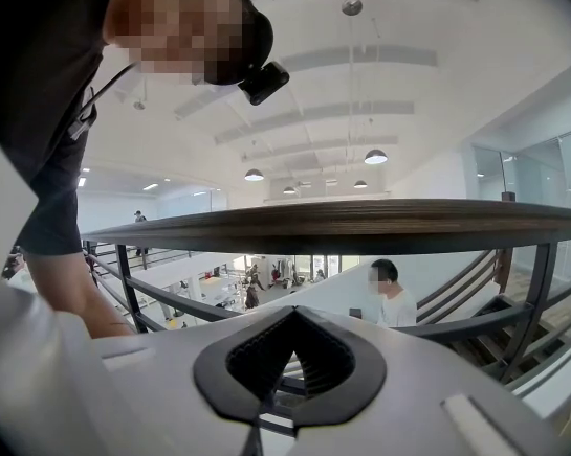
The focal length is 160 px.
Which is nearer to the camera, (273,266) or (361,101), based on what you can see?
(361,101)

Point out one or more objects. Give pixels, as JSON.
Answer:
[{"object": "handrail", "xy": [361, 226]}]

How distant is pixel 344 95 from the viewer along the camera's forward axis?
218.4cm

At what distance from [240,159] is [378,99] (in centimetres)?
386.6

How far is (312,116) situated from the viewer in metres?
2.687

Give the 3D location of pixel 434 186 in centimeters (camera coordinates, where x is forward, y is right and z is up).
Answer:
(209.0, 259.3, 76.7)

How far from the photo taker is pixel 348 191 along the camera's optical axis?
17.486 feet

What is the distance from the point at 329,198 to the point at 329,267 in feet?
9.035

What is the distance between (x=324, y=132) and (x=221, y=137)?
2.399 metres

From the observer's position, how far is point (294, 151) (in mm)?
3930

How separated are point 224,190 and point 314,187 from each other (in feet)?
10.163

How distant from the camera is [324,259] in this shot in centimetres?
619.0

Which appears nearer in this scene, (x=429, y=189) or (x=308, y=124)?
(x=429, y=189)

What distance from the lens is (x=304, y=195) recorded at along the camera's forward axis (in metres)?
5.842

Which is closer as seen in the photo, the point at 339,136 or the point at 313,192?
the point at 339,136

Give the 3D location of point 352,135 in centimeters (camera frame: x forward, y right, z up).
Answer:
(329.7, 155.4, 222.8)

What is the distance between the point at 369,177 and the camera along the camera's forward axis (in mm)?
4979

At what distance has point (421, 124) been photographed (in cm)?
198.2
